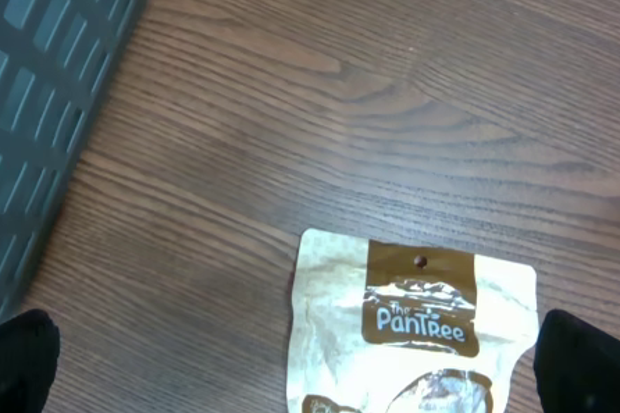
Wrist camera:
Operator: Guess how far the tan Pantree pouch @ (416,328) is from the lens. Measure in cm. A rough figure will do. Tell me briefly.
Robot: 27 cm.
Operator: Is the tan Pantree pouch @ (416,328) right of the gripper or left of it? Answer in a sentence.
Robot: I'm going with right.
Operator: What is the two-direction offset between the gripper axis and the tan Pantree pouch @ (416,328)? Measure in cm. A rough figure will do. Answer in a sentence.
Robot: You'd move 8 cm right and 13 cm down.
